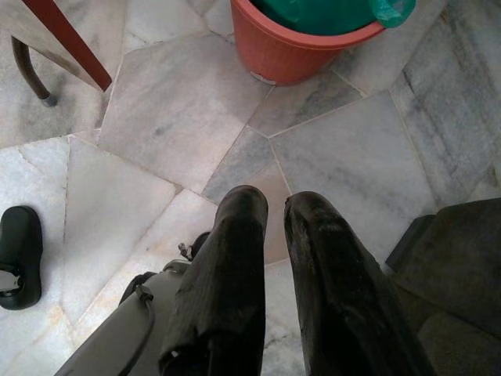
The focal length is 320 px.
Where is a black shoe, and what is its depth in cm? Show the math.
Location: (19, 254)
Endpoints: (21, 205), (21, 309)
Apparent span = 309 − 205 = 104 px
Actual span ≈ 19.2 cm
Distance from the camera = focal length × actual span ÷ apparent span = 320 × 19.2 ÷ 104 = 59.1 cm
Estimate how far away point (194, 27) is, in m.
0.640
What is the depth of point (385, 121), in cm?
67.2
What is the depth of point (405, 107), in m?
0.677
